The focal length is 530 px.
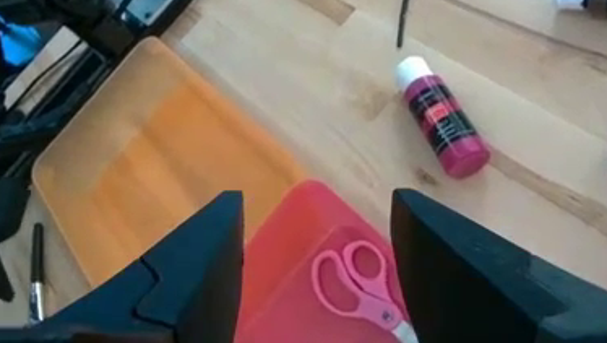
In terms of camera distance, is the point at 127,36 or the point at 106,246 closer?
the point at 106,246

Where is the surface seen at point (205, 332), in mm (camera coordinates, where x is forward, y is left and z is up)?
(70, 13, -21)

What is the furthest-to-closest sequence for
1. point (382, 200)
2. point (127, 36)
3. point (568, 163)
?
point (127, 36) → point (382, 200) → point (568, 163)

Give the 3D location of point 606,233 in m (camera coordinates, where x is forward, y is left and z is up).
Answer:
(0.341, -0.189, -0.038)

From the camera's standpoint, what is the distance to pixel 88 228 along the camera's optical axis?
0.54 meters

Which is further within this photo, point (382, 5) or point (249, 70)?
point (249, 70)

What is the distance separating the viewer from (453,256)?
3.18 inches

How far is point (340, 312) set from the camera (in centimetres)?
39.0

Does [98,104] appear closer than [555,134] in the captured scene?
No

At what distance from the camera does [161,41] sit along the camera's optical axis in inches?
23.06

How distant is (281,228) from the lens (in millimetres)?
384

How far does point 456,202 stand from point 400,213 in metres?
0.30

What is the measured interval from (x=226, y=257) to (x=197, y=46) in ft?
1.74

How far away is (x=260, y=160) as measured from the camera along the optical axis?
0.48m

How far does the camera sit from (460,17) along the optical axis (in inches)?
17.52

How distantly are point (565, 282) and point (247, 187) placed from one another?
412 mm

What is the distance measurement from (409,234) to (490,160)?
0.31 meters

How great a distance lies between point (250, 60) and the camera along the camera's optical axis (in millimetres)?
533

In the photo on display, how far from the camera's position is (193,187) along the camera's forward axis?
0.50 metres

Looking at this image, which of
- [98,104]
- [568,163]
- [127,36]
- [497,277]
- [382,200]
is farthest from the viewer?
[127,36]

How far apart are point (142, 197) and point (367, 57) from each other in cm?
25.9

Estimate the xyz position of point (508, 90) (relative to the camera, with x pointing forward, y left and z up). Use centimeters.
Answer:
(40.3, -15.5, 6.2)

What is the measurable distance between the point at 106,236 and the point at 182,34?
0.787 feet
